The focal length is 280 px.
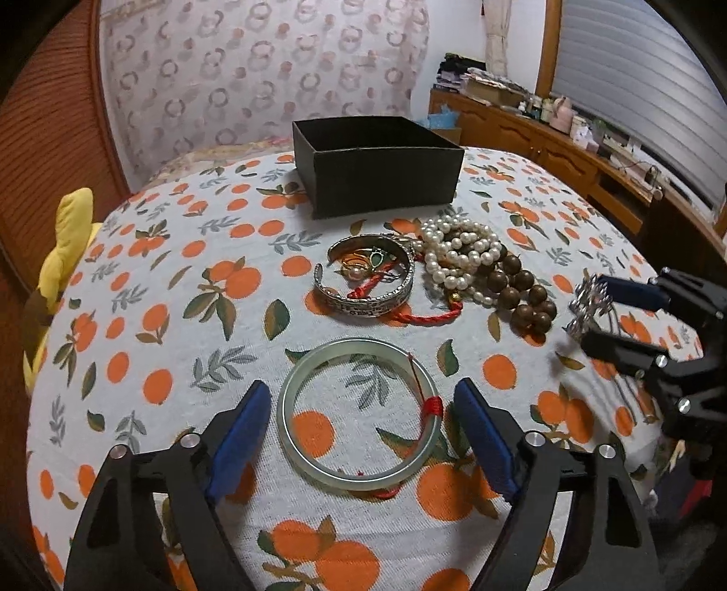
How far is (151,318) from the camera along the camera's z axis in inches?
5.66

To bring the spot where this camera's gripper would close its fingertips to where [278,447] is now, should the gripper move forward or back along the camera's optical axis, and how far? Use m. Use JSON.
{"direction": "back", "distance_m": 0.024}

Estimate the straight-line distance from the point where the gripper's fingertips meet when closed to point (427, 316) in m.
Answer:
0.05

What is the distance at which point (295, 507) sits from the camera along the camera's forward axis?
3.52 inches

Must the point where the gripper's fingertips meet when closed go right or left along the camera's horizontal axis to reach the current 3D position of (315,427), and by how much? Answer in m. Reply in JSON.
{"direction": "left", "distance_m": 0.021}

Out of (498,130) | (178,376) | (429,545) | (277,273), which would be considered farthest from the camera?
(498,130)

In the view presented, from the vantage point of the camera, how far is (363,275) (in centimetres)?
17.1

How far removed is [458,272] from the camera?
16.6 centimetres

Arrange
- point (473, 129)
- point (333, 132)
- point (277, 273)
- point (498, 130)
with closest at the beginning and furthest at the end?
point (277, 273) < point (333, 132) < point (498, 130) < point (473, 129)

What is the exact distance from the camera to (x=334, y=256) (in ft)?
0.59

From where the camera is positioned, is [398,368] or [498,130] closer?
[398,368]

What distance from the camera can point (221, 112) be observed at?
139.4cm

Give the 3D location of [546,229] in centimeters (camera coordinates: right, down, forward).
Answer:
(18.9, -8.2, 23.4)

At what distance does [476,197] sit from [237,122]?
1992mm

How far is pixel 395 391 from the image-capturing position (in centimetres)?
12.6

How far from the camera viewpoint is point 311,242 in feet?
0.63

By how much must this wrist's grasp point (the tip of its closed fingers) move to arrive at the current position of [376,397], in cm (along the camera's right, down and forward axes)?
(0.6, 0.6, -0.7)

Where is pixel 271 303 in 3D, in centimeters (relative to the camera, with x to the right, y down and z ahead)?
(-5.3, -0.3, 15.6)

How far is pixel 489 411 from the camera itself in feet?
0.28

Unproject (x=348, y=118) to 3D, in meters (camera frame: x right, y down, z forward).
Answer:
(-0.016, -0.209, 0.256)

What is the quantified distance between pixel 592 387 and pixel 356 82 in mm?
2221

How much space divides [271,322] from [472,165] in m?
0.34

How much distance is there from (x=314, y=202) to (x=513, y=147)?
5.387 feet

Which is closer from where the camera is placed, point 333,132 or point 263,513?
point 263,513

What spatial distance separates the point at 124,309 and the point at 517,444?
0.772ft

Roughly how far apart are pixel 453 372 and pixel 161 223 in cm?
28.3

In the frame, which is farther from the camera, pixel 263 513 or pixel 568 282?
pixel 568 282
